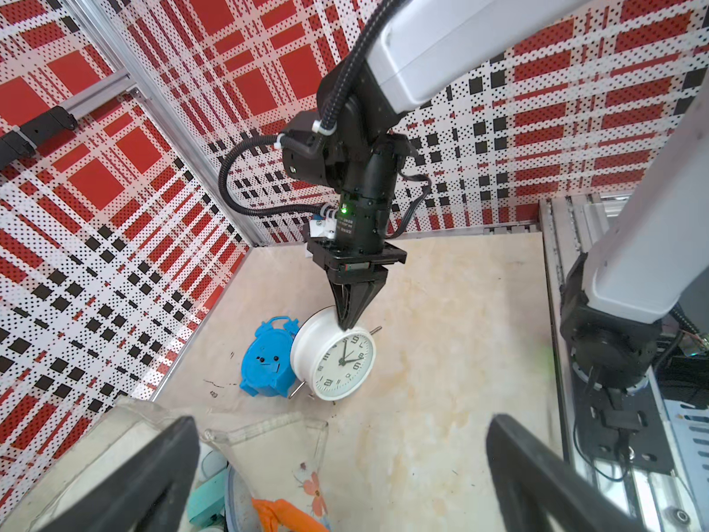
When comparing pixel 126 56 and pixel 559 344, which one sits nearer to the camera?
pixel 559 344

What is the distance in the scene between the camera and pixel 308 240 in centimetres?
33.4

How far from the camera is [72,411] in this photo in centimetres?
54.5

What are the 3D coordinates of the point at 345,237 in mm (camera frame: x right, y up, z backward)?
(-10, 28, -311)

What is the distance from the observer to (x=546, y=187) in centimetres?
56.3

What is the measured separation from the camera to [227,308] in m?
0.728

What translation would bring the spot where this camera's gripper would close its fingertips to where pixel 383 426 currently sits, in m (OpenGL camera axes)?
(0.044, -0.161, -0.329)

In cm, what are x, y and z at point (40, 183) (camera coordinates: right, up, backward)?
(-54.7, 13.5, -49.3)

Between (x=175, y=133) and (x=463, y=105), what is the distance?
2.054ft

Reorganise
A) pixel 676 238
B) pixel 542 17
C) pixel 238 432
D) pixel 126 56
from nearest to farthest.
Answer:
pixel 542 17, pixel 676 238, pixel 238 432, pixel 126 56

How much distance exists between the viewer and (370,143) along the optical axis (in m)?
0.258

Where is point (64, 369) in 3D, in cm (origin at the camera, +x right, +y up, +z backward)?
(-54.1, -17.9, -53.1)

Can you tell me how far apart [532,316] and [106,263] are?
784mm

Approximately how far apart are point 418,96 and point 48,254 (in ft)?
2.189

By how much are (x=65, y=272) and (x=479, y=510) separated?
74.0 cm

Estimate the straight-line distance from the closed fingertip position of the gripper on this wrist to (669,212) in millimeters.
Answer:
250

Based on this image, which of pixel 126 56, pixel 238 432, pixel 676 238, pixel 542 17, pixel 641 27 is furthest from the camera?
pixel 126 56

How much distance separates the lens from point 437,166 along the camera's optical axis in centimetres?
59.2

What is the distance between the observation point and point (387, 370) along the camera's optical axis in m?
0.475

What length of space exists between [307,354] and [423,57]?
30.5cm

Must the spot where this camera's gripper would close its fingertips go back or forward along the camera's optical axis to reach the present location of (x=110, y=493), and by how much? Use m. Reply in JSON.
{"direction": "back", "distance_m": 0.034}

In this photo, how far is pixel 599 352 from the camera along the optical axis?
292 millimetres

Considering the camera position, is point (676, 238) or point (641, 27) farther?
point (641, 27)

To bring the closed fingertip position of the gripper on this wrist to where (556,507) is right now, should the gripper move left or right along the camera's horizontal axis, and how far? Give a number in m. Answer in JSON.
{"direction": "right", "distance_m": 0.049}

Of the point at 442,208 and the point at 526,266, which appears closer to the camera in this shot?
the point at 526,266

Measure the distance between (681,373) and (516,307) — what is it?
0.177 metres

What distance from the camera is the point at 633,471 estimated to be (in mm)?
310
